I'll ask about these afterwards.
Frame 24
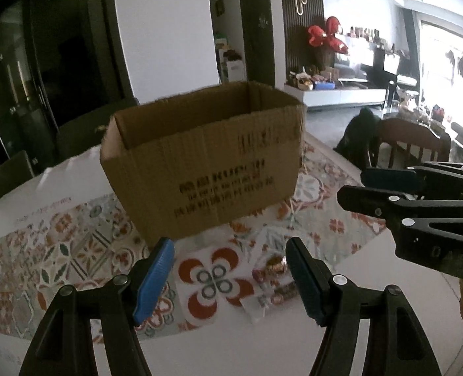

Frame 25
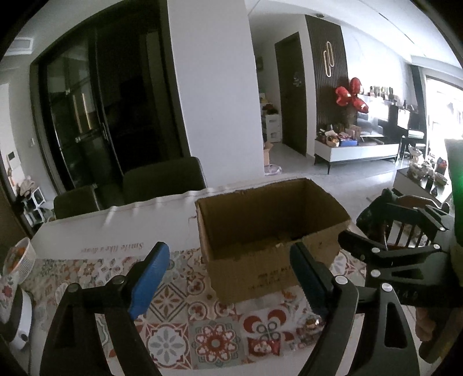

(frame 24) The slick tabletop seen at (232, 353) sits 15 cm from the camera.
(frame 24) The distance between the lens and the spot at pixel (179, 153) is 18 cm.
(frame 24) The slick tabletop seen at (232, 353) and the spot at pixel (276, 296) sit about 8 cm from each other.
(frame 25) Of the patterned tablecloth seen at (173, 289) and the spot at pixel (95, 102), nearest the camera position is the patterned tablecloth seen at (173, 289).
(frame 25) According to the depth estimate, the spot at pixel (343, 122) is 208 cm from the camera.
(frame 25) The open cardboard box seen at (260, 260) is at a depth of 22 cm.
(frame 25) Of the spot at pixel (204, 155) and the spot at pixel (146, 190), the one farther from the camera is the spot at pixel (204, 155).
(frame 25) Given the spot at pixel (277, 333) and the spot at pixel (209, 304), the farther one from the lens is the spot at pixel (209, 304).
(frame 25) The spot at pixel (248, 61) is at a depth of 104 cm.
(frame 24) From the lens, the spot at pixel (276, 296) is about 19 cm away.
